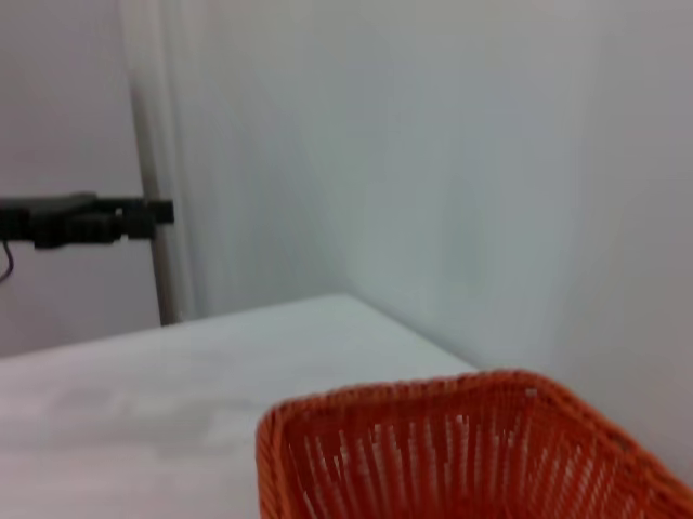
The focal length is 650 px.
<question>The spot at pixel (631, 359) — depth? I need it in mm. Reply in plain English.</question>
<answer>The z-distance from the camera to the spot at pixel (631, 359) is 500 mm.</answer>
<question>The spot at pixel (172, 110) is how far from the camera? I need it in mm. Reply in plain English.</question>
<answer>The depth of the spot at pixel (172, 110) is 1450 mm.</answer>
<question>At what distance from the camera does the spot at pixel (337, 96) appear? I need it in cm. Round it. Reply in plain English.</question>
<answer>The camera is separated from the spot at pixel (337, 96) by 85 cm.</answer>
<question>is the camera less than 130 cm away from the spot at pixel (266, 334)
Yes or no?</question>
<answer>yes</answer>
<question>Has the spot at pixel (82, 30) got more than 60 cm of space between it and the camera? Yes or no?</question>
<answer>yes</answer>
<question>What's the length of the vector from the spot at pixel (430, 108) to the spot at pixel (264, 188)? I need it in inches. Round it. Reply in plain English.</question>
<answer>The distance from the spot at pixel (430, 108) to the spot at pixel (264, 188) is 19 in.</answer>
